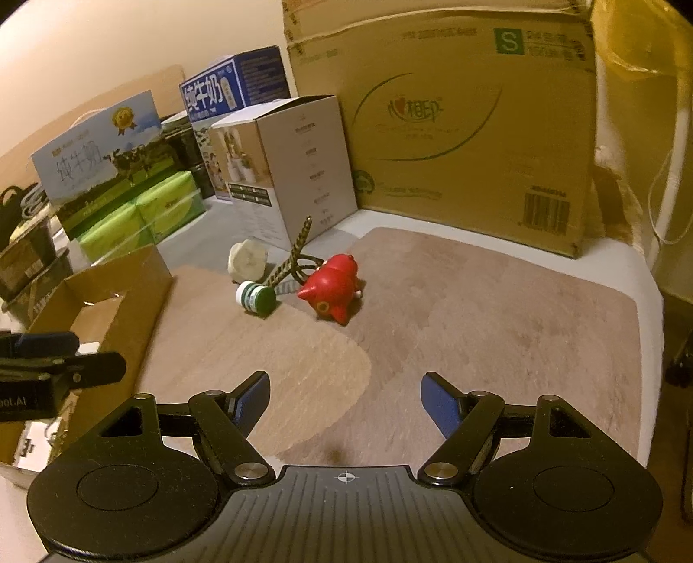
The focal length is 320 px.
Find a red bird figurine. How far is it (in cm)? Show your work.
Position in the image: (330, 288)
Edge pixels: (315, 271), (354, 297)
Apparent size = sqrt((354 - 315)**2 + (297 - 271)**2) = 47 px
Actual size ~ 4.4 cm
Depth = focal length * actual size / apparent size = 320 * 4.4 / 47 = 30.0 cm
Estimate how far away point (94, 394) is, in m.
0.22
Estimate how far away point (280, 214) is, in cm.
38.3
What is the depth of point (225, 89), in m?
0.41
